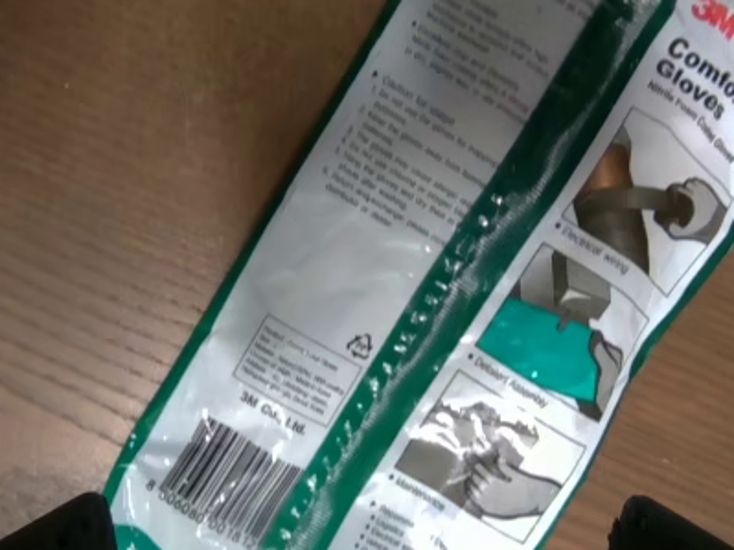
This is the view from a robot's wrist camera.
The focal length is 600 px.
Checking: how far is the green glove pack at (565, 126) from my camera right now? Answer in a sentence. The range from the camera to the green glove pack at (565, 126) is 17.8 cm.
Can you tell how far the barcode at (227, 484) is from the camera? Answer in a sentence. The range from the camera to the barcode at (227, 484) is 19.1 cm.
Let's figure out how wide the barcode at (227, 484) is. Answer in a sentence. Width-wise, the barcode at (227, 484) comes in at 3.6 cm.
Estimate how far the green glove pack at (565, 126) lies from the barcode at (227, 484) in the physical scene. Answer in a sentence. The estimated distance from the green glove pack at (565, 126) to the barcode at (227, 484) is 15.3 cm.
